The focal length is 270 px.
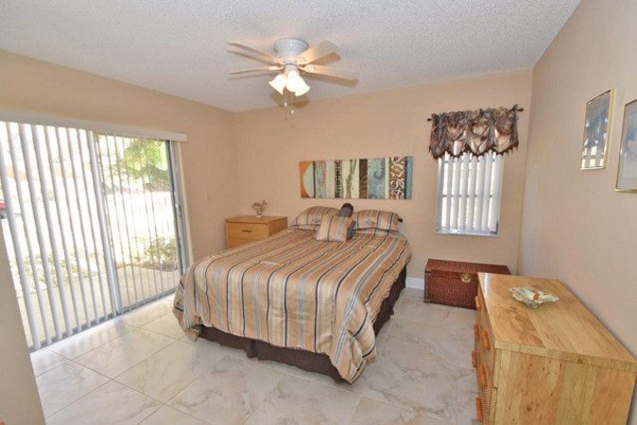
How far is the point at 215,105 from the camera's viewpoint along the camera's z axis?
3.94m

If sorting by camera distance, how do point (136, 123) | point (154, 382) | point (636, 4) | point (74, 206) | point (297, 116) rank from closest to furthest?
point (636, 4), point (154, 382), point (74, 206), point (136, 123), point (297, 116)

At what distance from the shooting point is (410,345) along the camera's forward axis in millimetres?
2277

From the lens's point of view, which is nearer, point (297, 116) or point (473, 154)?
point (473, 154)

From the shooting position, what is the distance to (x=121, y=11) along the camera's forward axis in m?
1.72

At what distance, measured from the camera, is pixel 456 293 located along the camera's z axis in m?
2.91

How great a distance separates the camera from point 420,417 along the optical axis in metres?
1.59

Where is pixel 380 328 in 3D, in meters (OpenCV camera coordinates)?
(0.55, 1.03, 2.42)

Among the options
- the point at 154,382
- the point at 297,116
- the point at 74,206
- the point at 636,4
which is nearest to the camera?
the point at 636,4

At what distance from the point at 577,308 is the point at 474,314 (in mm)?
1502

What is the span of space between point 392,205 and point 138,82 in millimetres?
3215

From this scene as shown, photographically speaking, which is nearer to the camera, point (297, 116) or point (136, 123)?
point (136, 123)

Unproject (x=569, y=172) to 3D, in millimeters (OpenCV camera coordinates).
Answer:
(1599, -256, 1733)

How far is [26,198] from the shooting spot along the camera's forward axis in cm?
221

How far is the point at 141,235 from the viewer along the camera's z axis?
3.10m

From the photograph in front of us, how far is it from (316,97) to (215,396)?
11.1ft

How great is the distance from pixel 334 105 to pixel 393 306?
2.62m

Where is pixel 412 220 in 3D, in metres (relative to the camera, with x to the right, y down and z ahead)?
(1.18, 0.10, 3.42)

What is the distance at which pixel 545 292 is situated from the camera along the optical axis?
1.58 m

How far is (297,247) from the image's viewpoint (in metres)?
2.81

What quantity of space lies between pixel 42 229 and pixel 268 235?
221cm

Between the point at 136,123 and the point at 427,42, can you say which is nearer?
the point at 427,42

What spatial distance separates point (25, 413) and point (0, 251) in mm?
797
